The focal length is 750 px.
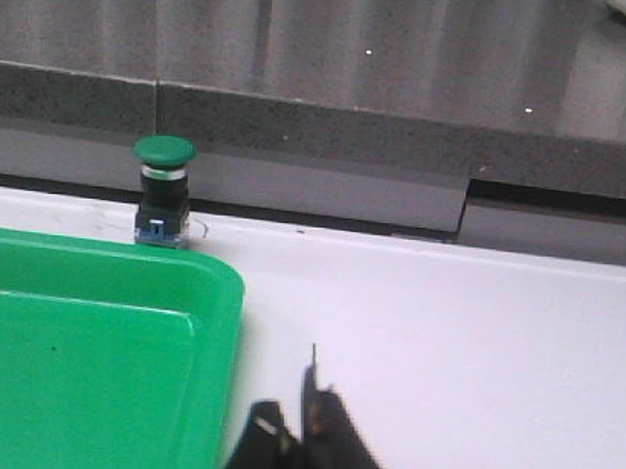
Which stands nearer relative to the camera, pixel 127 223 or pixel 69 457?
pixel 69 457

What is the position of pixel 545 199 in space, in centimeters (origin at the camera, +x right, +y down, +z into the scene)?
(16.9, -2.5, 55.6)

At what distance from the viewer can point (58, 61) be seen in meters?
0.52

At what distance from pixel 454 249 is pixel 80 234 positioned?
266mm

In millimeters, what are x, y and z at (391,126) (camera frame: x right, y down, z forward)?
(53, -73, 514)

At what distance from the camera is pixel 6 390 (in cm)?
35.4

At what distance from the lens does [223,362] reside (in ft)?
1.17

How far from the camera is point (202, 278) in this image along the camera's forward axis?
42.4 centimetres

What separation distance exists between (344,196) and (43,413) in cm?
28.0

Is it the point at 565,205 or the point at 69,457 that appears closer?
the point at 69,457

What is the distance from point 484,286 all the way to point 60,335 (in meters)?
0.28

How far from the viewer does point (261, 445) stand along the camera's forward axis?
0.10 metres

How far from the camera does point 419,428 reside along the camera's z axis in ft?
1.23

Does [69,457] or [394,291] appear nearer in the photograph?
[69,457]

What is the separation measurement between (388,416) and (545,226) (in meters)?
0.24

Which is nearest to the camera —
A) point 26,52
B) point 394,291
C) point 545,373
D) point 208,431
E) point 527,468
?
point 208,431

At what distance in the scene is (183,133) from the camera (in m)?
0.52

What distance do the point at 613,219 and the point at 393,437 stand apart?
28.2cm

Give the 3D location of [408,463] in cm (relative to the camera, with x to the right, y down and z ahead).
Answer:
(4.4, 10.7, 35.2)

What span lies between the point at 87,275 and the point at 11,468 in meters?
0.14

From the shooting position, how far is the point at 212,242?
0.52 meters

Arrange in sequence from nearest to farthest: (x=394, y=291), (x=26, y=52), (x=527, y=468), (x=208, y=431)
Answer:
1. (x=208, y=431)
2. (x=527, y=468)
3. (x=394, y=291)
4. (x=26, y=52)

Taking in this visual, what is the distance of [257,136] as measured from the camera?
522 millimetres
